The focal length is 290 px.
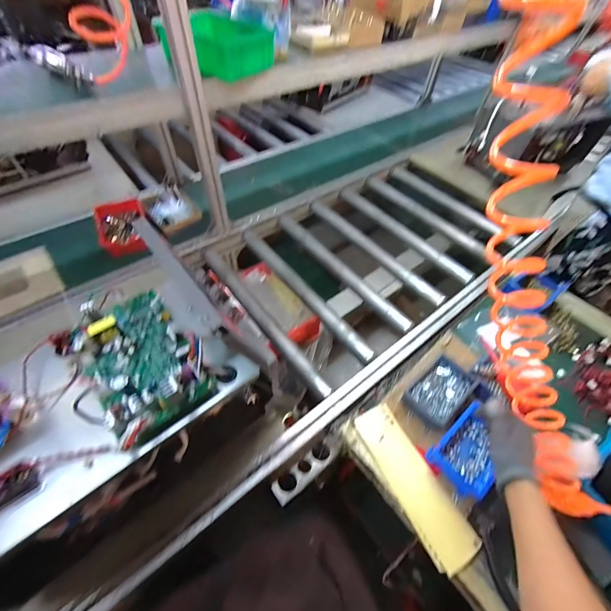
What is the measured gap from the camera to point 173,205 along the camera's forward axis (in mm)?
1007

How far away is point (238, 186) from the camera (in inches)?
43.90

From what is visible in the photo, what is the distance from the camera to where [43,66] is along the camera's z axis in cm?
61.7

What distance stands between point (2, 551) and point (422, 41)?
5.258ft

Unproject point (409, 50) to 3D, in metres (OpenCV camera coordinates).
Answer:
(0.373, -0.914, 1.055)

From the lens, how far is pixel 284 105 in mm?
1627

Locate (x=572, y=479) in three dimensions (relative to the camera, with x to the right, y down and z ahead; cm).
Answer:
(42.7, 27.8, 47.0)

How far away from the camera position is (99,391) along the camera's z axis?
0.37 m

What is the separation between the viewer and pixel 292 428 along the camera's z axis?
0.62 meters

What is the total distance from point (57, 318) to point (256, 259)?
61.7 cm

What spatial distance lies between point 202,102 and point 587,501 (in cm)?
105.1

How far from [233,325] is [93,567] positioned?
47.8 cm

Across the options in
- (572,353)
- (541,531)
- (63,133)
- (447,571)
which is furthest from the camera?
(572,353)

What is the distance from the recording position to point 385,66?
40.41 inches

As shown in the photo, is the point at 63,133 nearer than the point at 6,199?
Yes

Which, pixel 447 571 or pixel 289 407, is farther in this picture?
pixel 289 407

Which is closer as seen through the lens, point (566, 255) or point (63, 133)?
point (63, 133)

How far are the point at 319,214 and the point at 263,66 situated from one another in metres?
0.49

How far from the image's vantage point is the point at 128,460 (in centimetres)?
35.7

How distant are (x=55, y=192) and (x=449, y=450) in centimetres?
156.3

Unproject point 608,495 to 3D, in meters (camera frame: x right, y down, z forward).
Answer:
(0.489, 0.307, 0.475)

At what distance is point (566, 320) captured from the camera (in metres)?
0.78

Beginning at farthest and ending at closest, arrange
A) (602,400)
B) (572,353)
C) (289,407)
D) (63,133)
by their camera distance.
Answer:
(289,407), (572,353), (602,400), (63,133)
